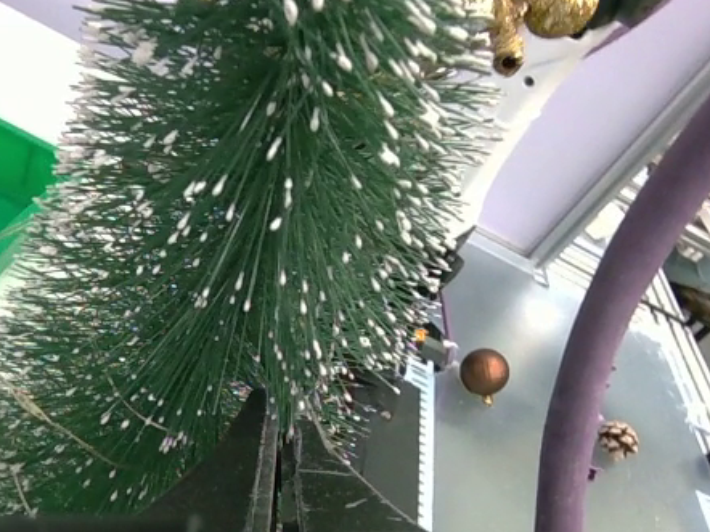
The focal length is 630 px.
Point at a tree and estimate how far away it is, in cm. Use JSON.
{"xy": [277, 127], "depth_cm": 11.3}
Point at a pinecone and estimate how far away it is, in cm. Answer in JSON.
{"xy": [616, 434], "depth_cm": 67.9}
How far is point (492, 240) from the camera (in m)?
0.906
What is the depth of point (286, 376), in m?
0.131
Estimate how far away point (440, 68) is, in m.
0.111
